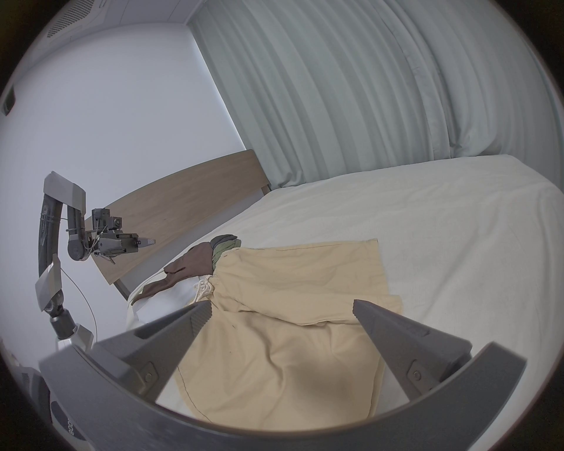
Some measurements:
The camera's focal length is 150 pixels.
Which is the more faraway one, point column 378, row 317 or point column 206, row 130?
Point column 206, row 130
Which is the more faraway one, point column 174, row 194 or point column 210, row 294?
Point column 174, row 194
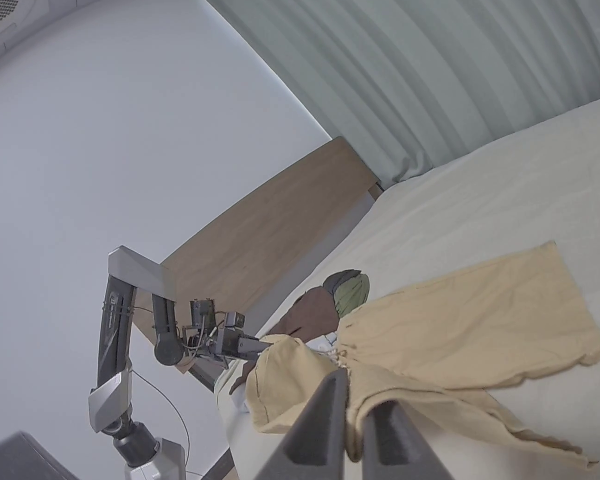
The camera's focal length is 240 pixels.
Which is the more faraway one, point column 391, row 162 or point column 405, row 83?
Point column 391, row 162
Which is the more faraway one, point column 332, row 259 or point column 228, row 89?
Point column 228, row 89
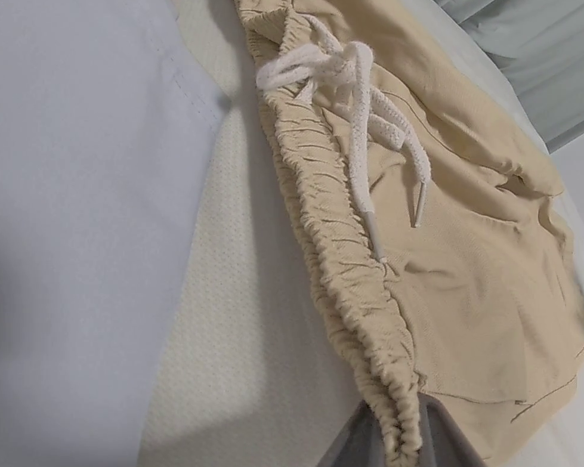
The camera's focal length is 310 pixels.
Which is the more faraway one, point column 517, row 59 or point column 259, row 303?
Point column 517, row 59
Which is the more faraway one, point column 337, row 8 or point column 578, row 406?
Point column 578, row 406
